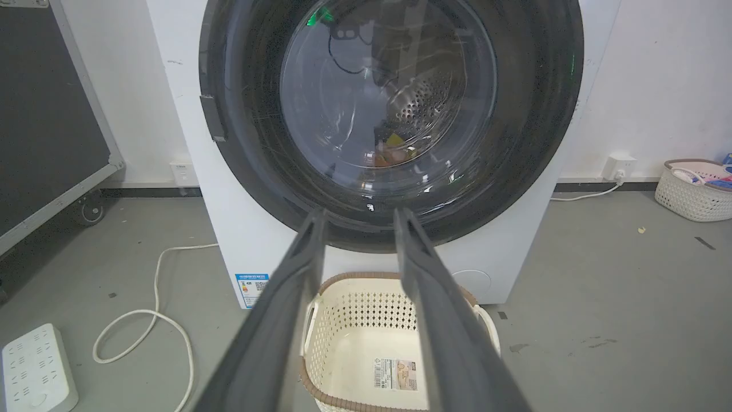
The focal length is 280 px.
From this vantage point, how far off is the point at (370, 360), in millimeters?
Approximately 562 mm.

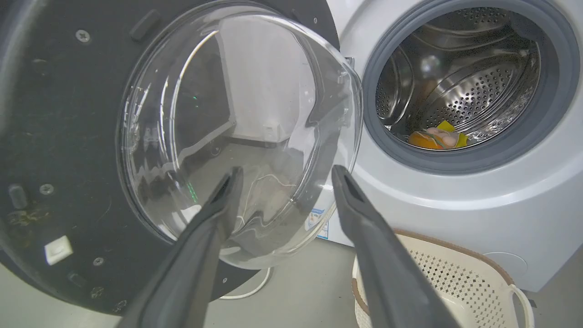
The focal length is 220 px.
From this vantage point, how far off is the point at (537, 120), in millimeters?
Approximately 371 mm.

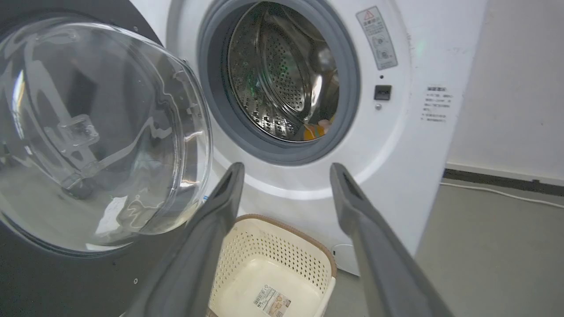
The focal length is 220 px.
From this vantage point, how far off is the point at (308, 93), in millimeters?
Approximately 778 mm.

